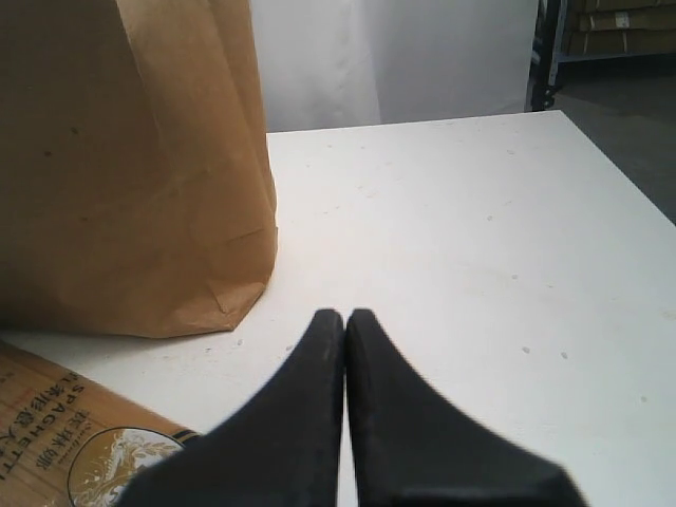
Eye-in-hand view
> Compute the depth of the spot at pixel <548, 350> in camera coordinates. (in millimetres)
346
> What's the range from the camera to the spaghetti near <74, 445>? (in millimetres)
275
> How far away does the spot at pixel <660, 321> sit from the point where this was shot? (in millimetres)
362
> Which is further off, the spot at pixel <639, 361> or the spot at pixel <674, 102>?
spot at pixel <674, 102>
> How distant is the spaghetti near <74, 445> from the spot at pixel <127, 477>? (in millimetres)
44
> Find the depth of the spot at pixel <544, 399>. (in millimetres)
315
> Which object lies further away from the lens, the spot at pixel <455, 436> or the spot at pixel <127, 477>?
spot at pixel <127, 477>
